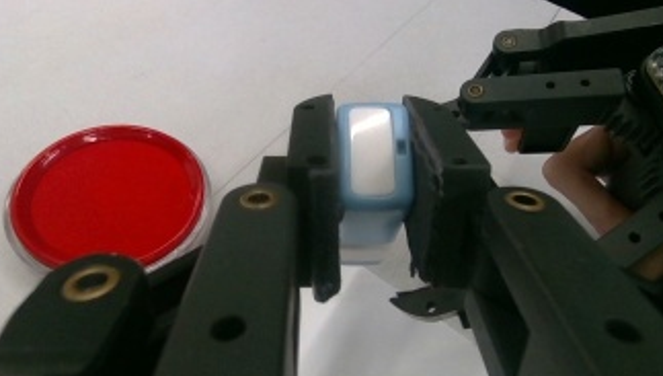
* **depth of the surface at 625,245:** 12.3 centimetres
* **estimated 3D distance, the surface at 501,358 to the surface at 639,173:** 11.1 centimetres
* **farther from lens, the surface at 633,358 or the surface at 257,214:** The surface at 257,214
* **the surface at 210,146 depth:** 23.2 centimetres
